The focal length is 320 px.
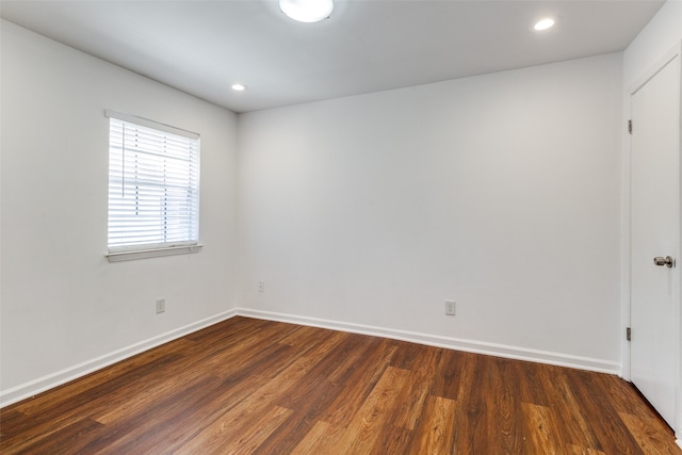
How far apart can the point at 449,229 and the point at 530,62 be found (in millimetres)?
1509

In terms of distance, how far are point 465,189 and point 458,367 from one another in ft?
5.00

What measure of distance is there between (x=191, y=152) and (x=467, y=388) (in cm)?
333

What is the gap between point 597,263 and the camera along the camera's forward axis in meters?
2.53

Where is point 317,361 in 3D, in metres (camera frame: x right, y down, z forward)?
(-0.20, 1.13, 2.70)

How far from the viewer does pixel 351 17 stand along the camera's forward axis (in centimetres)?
202

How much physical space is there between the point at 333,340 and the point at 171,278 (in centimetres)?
171

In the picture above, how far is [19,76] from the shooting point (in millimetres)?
2121

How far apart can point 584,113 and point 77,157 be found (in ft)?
12.9

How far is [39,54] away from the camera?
2217mm

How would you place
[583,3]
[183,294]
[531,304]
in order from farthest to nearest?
1. [183,294]
2. [531,304]
3. [583,3]

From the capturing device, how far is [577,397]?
212 cm

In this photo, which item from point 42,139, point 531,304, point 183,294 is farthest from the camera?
point 183,294

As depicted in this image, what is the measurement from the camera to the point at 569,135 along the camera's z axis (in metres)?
2.60

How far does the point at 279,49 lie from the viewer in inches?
95.3

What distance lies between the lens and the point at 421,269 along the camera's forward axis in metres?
3.10

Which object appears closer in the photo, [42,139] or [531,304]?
[42,139]

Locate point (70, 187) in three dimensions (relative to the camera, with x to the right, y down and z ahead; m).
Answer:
(-2.01, -0.30, 2.39)

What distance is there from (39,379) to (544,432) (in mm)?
3223

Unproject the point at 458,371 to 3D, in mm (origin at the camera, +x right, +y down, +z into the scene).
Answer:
(924, 1129, 2527)

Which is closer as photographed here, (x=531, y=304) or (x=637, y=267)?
(x=637, y=267)

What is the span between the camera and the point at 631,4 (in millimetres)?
1896

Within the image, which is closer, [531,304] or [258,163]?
[531,304]
